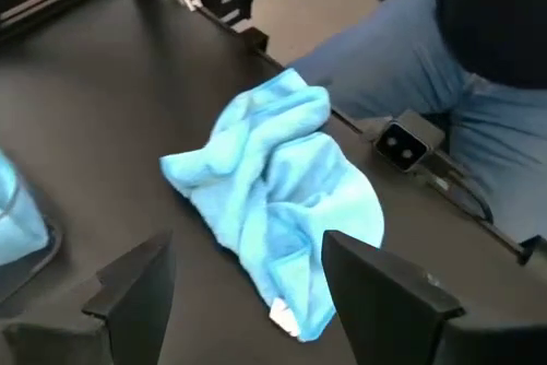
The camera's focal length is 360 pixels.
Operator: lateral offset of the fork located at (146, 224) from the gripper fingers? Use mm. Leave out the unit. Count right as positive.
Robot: Not found.
